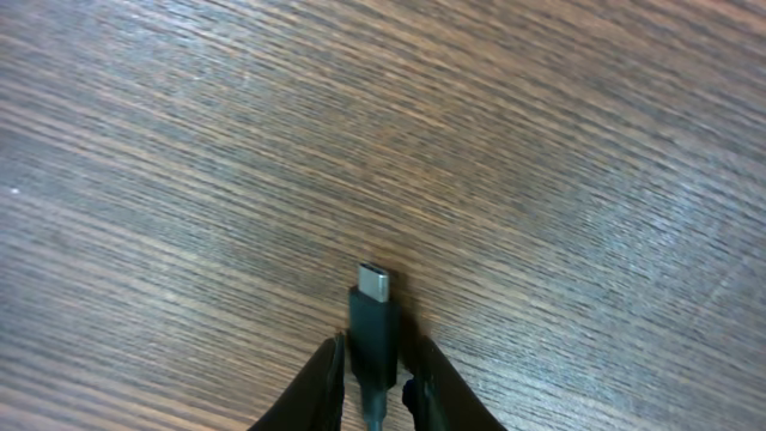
What's the straight-line gap from fingertip to the connector at <374, 310>?

15 mm

